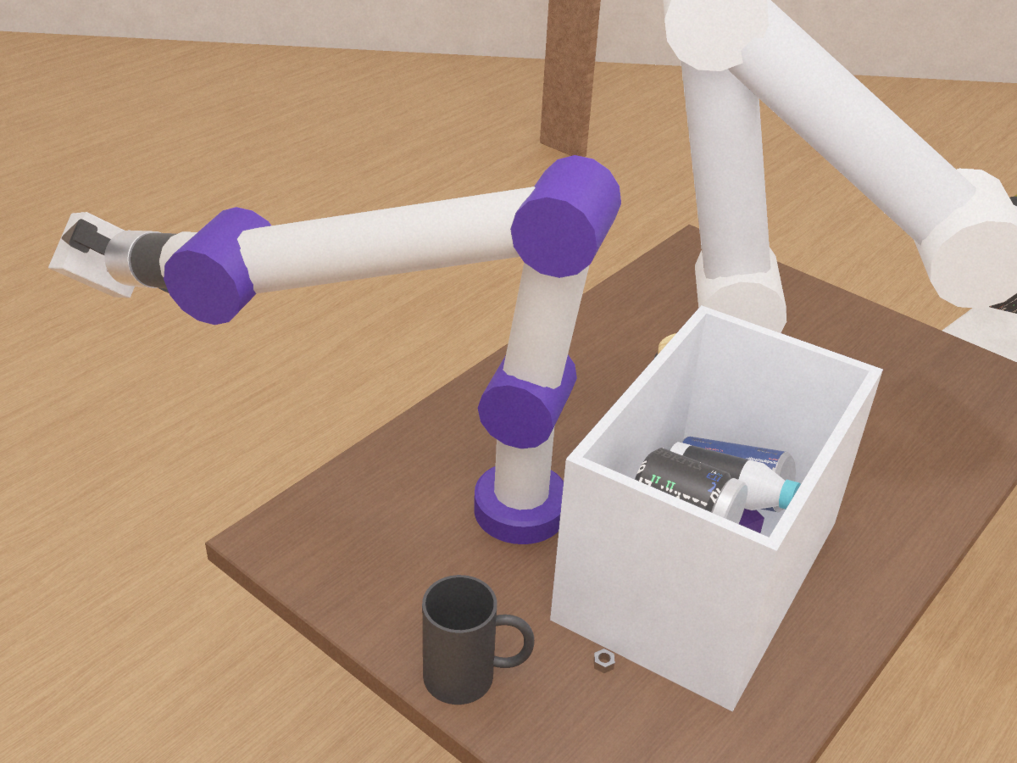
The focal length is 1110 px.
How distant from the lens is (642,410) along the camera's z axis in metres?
1.113

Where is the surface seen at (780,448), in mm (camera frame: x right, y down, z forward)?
(302, 75, 1230)

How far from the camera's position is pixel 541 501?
1.210 meters

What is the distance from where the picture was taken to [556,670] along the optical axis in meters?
1.082

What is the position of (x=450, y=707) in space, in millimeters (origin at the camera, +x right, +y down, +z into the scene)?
(-55, 306, 1043)

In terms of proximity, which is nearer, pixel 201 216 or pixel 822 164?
pixel 201 216

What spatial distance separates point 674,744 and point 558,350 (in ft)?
1.256

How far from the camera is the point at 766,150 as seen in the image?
3.670m

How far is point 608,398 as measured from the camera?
1.421 metres

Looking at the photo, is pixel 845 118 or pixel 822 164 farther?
pixel 822 164

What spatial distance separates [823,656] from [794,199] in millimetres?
2510

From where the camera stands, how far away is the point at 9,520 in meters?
2.212

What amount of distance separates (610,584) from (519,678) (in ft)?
0.424

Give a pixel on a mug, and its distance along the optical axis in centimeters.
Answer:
(464,652), 99.9 centimeters

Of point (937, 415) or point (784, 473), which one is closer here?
point (784, 473)

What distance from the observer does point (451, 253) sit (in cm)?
100.2

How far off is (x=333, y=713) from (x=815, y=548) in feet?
3.355

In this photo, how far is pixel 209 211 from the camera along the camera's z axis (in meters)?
3.204
